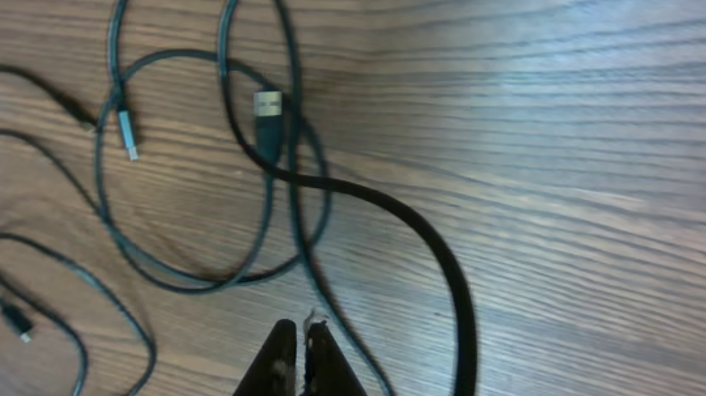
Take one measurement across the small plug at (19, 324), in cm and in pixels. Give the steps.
True size ~ 3.1 cm
Opposite edges: (3, 305), (29, 335)
Apparent size = sqrt((29 - 3)**2 + (335 - 305)**2) = 40 px
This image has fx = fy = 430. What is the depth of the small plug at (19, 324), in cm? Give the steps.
Depth = focal length * true size / apparent size = 430 * 3.1 / 40 = 33.3 cm
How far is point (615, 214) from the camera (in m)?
0.202
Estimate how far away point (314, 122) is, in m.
0.228
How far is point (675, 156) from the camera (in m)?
0.189
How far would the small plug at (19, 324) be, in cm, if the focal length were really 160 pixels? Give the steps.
Depth = focal length * true size / apparent size = 160 * 3.1 / 40 = 12.4 cm
